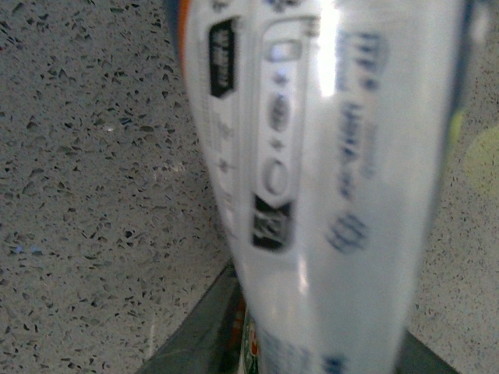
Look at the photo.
Which way is the can at pixel (312, 179) from the fingertips, left or right, and how far? (Unit: inches)
=> right: 0.1 inches
how much up/down does the arm need to go, in the gripper's frame, to face the can at pixel (312, 179) straight on
(Unit: inches)
=> up: 1.8 inches
